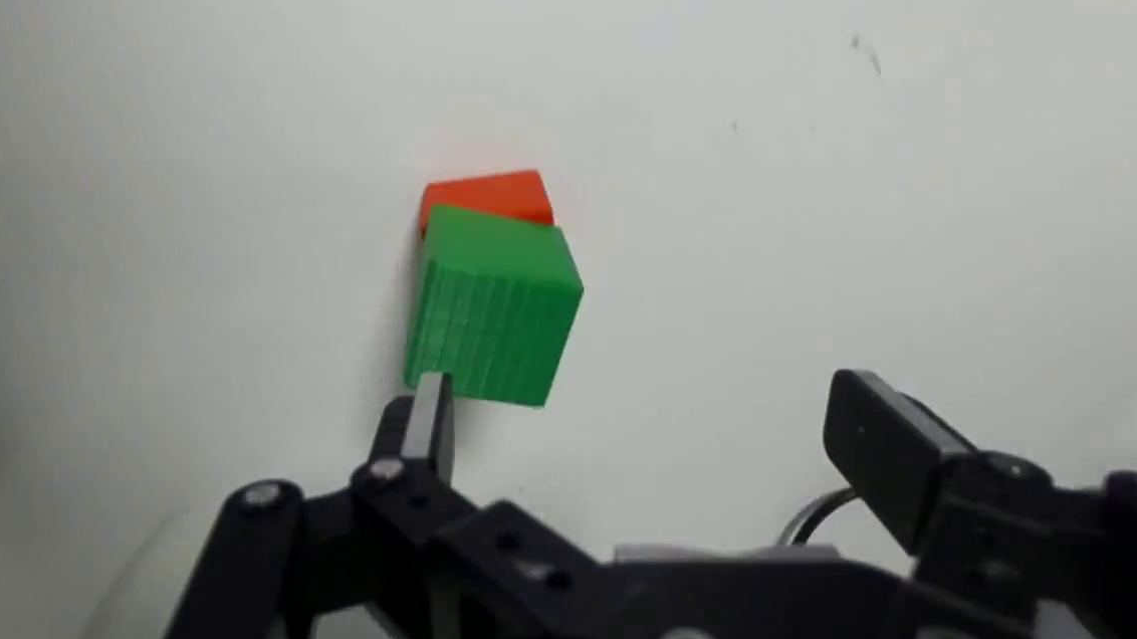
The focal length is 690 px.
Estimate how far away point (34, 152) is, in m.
0.278
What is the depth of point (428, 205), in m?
0.280
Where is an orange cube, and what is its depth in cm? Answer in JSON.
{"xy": [492, 195], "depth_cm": 27.3}
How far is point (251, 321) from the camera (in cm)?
32.2
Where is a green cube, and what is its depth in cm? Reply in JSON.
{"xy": [496, 302], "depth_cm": 21.3}
